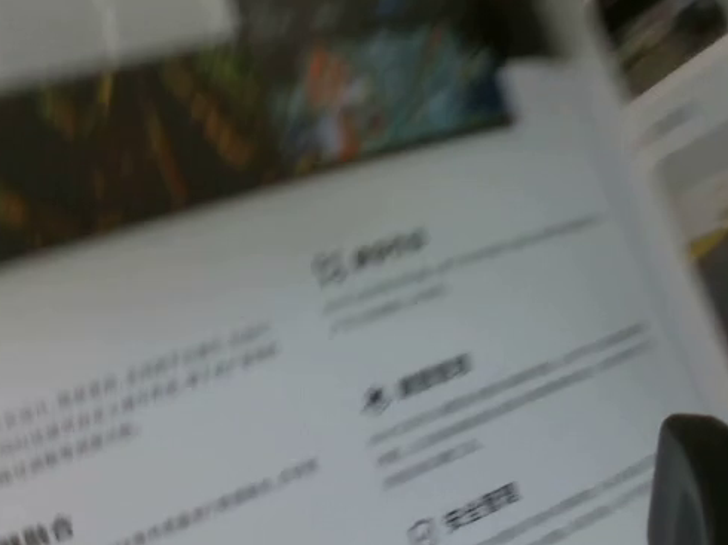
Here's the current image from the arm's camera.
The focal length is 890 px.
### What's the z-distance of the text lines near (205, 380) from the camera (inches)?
About 7.9 in

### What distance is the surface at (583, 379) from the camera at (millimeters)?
About 235 mm

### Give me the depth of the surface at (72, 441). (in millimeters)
About 190 mm

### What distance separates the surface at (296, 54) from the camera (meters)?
About 0.230 m

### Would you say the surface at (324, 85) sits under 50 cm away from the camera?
Yes

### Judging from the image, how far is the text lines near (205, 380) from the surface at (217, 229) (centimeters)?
About 3.6 cm

